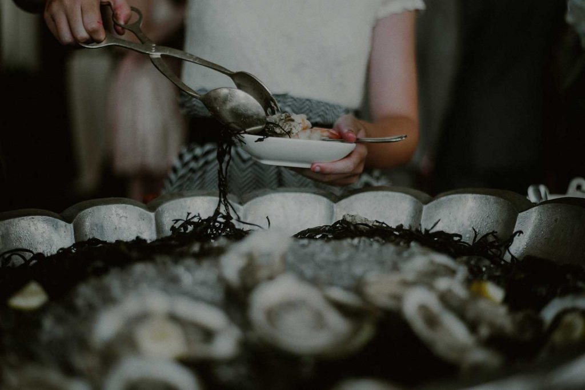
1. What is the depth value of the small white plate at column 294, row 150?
~0.743 m
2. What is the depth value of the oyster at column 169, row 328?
~0.466 m
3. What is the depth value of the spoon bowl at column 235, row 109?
~0.775 m
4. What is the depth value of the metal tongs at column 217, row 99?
~0.776 m
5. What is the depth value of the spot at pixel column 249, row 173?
~1.041 m
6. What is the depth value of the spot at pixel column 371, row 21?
~1.151 m
